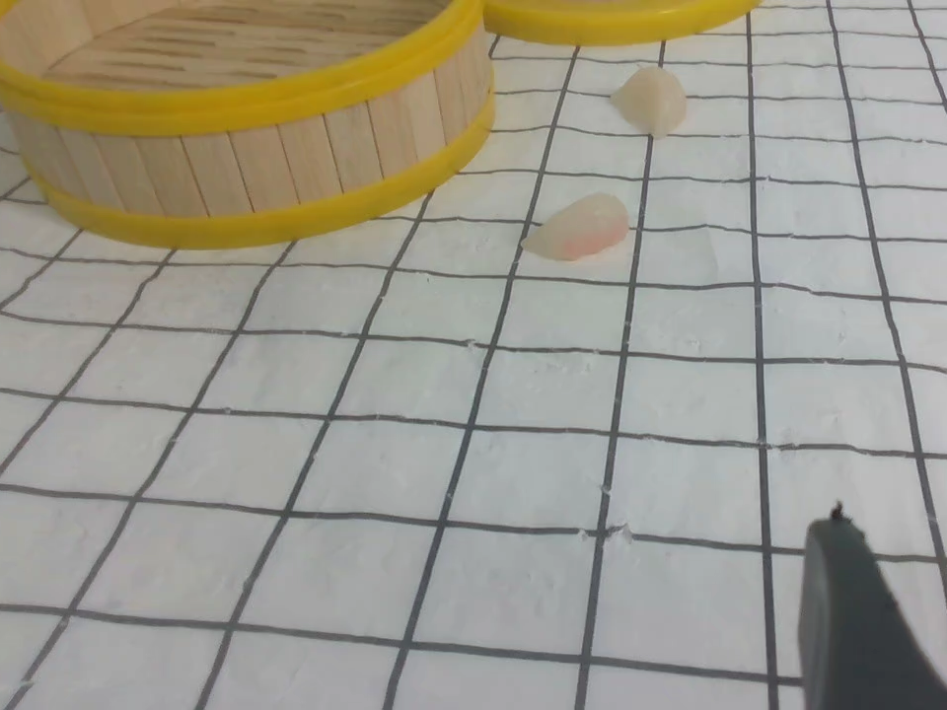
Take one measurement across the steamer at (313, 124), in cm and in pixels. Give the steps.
Real size ≈ 20.6 cm
Opposite edges: (9, 124), (492, 124)
Size in the image = 492 - 9 = 483 px
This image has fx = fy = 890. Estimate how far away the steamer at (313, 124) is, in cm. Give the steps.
Distance from the camera = focal length · real size / size in the image = 890 · 20.6 / 483 = 38.0 cm
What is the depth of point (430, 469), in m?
0.286
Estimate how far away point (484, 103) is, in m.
0.427
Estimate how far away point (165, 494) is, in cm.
28.5
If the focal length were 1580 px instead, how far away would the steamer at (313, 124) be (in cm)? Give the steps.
Distance from the camera = focal length · real size / size in the image = 1580 · 20.6 / 483 = 67.4 cm
